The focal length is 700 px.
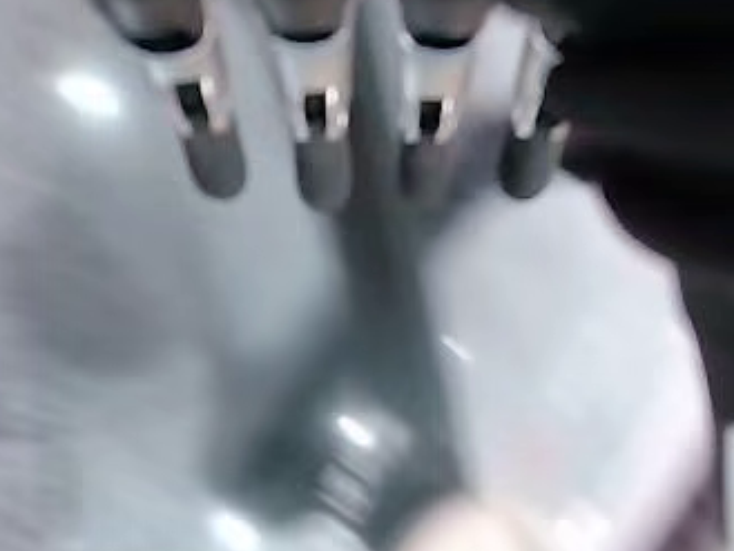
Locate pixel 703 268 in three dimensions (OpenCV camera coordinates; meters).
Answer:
(0.034, -0.001, 0.071)

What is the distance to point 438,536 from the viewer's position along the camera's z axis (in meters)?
0.517

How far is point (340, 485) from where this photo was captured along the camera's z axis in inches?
18.52

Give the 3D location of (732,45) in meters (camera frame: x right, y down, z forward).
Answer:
(0.033, -0.020, 0.067)

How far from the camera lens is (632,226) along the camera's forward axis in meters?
0.082

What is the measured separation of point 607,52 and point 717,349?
0.035 meters

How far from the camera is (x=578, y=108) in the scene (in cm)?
8.2

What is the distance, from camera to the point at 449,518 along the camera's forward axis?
20.59 inches

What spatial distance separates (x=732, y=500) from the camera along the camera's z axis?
0.199ft

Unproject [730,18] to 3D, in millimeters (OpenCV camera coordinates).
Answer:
(33, -23, 67)

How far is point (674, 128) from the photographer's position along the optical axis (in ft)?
0.238

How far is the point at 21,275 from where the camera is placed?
71.0 centimetres

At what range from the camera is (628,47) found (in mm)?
76
